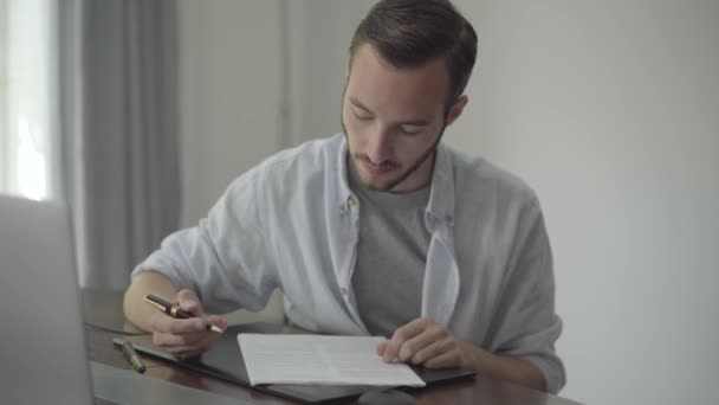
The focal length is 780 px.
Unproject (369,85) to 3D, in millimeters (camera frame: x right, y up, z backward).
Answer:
(18, 211, -1410)

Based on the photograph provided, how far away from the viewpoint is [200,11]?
373cm

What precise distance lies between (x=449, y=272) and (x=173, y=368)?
1.99 ft

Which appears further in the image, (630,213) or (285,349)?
(630,213)

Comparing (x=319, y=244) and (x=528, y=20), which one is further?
(x=528, y=20)

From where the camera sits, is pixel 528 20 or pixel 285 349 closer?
pixel 285 349

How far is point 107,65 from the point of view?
3.18 metres

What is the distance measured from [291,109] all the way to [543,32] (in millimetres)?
1601

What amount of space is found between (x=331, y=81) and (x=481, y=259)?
2.61 meters

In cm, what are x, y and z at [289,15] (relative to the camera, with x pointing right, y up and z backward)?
(-37, 98, -410)

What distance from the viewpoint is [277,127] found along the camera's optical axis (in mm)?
4102

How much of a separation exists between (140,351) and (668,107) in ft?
6.52

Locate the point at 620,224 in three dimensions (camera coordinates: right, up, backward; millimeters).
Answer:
(914, -77, -2723)

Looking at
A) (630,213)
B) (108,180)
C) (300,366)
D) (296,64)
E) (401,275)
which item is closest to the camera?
(300,366)

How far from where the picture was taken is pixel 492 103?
3.17 metres

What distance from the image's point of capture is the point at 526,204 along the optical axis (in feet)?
5.32

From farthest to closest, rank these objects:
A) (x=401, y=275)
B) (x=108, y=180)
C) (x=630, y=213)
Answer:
(x=108, y=180) > (x=630, y=213) > (x=401, y=275)

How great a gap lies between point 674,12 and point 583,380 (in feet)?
4.38

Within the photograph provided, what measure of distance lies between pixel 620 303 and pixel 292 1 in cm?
234

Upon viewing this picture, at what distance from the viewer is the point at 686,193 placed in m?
2.53

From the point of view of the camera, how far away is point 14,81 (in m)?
3.04

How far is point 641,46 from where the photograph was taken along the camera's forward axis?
2645mm

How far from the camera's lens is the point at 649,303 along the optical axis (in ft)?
8.71
